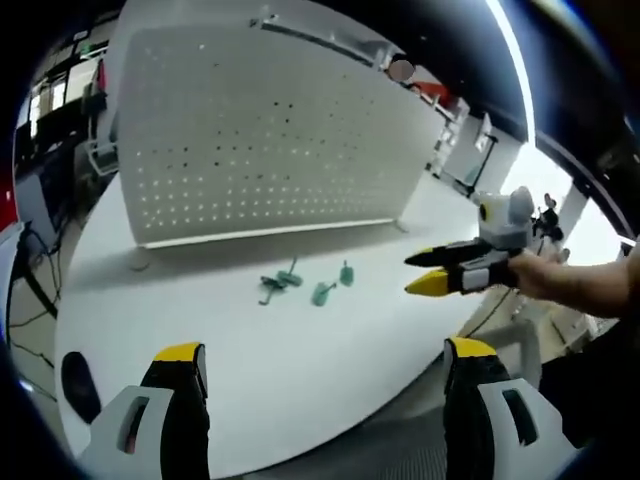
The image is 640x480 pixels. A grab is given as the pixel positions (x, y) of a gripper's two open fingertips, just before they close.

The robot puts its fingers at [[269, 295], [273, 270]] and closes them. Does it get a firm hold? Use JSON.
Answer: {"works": true}

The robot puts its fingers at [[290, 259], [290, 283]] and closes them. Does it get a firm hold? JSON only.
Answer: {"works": true}

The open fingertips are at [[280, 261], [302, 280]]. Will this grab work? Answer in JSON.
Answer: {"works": true}

